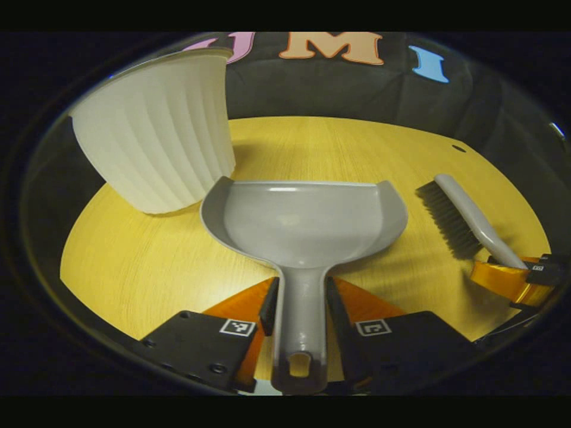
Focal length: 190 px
ok so pixel x=207, y=330 and pixel x=444, y=240, which one is further away from the camera in this shot Answer: pixel x=444, y=240
quick q: pixel x=232, y=326 under 4.7 inches from the cam? Yes or no? Answer: yes
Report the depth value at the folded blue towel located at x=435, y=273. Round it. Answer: I don't see the folded blue towel anywhere in the frame.
Need depth of the dustpan located at x=304, y=220 from the camera. Round it. Answer: 7 inches
